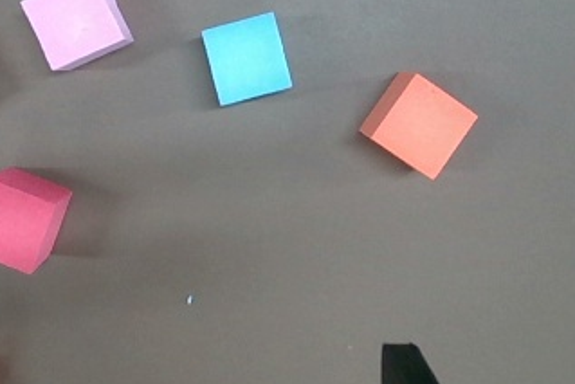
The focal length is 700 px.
### Which way must the pink cube at pixel (20, 213) move to reach the blue block at pixel (244, 47), left or right?
Right.

### Compared with the blue block at pixel (244, 47), which side is the orange cube at pixel (417, 119) on in the image, left or right?
Right.

### To drag the pink cube at pixel (20, 213) across to the blue block at pixel (244, 47), does it go up or down in the image?
Up.

### Is the blue block at pixel (244, 47) narrow enough to fit between gripper fingers that open to 70 mm?
Yes.

### right or left: where does the pink block at pixel (76, 18) have to go to get to the blue block at pixel (244, 47)?
Right.

### Is the orange cube at pixel (417, 119) narrow enough to fit in the gripper, which opens to 100 mm?
Yes.

### Does the pink block at pixel (76, 18) need to move down or up in the image so that it reaches the orange cube at pixel (417, 119)?
Down.

